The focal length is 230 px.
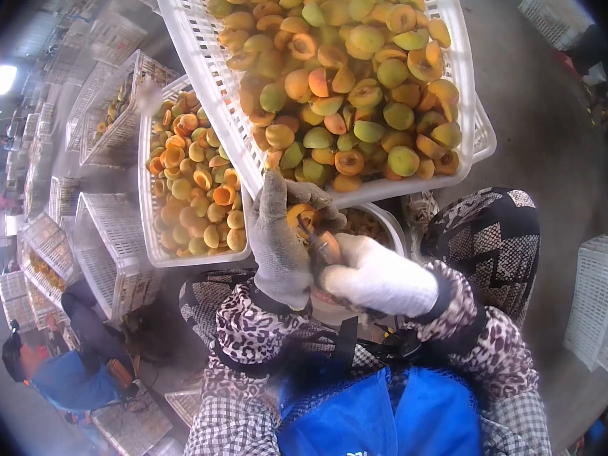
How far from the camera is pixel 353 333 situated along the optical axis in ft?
1.24

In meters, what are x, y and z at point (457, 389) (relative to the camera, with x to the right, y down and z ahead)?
(0.158, 0.165, 0.156)

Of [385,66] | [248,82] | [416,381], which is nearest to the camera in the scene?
[416,381]

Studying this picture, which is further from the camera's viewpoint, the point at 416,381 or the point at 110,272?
the point at 110,272

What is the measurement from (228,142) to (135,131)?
2.518 ft

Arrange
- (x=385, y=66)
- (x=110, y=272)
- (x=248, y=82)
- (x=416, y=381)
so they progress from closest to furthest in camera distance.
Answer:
(x=416, y=381) → (x=385, y=66) → (x=248, y=82) → (x=110, y=272)

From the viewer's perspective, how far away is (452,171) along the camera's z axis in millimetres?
320

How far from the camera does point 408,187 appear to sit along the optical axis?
337mm

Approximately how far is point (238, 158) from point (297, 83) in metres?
0.14

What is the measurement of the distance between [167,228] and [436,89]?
65.0 cm

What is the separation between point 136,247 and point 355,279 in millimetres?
906

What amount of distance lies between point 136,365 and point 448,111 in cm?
145.9

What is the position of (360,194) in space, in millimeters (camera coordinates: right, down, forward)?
(86, -51, 350)

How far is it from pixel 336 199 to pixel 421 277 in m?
0.19

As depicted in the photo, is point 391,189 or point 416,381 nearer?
point 416,381

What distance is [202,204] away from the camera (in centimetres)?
49.2

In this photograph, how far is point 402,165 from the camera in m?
0.31

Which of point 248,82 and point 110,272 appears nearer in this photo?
point 248,82

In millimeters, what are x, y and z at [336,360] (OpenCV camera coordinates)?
(52, 216, 334)

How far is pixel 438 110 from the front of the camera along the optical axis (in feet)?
0.94

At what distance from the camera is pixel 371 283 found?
0.20 m

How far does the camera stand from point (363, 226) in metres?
0.60

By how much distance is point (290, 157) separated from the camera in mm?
375
